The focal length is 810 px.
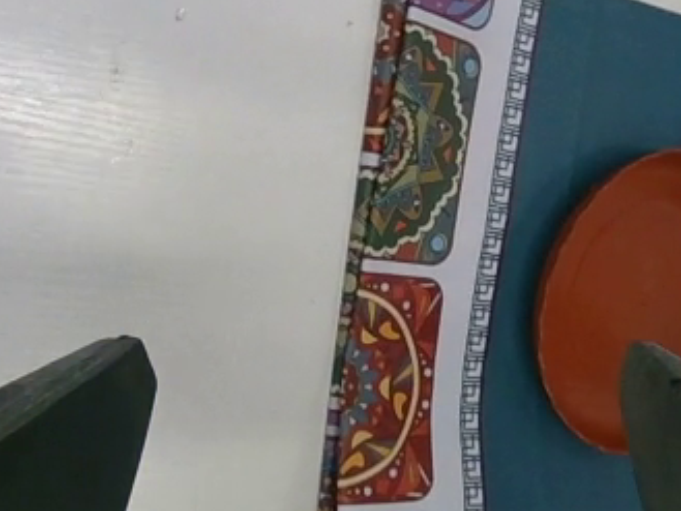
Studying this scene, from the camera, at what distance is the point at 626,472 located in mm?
455

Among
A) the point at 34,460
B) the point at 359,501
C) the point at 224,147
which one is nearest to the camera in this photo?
the point at 34,460

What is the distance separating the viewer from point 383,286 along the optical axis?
381 millimetres

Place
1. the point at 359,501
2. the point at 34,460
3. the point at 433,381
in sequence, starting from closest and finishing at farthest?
the point at 34,460
the point at 359,501
the point at 433,381

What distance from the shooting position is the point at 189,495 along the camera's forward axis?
0.360m

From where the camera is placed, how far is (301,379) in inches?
14.81

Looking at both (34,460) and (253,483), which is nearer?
(34,460)

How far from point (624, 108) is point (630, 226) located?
0.065 metres

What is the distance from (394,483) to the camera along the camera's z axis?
386 mm

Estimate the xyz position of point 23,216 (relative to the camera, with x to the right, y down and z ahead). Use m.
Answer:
(-0.120, -0.015, 0.319)

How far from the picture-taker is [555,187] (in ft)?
1.386

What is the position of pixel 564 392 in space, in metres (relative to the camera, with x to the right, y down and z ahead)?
(0.122, 0.074, 0.433)

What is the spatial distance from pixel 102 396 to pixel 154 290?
21.5 cm

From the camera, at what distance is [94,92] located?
12.77 inches

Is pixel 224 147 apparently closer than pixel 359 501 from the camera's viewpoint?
Yes

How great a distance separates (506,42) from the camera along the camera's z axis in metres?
0.400

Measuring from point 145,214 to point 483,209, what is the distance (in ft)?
0.542

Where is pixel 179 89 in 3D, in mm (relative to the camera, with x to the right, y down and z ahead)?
(-65, -68, 338)

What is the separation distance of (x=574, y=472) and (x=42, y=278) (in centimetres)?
29.3

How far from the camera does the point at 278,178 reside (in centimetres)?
36.0

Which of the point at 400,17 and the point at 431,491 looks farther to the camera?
the point at 431,491

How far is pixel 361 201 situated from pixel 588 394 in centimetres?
17.9

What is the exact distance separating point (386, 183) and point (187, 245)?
0.304 feet
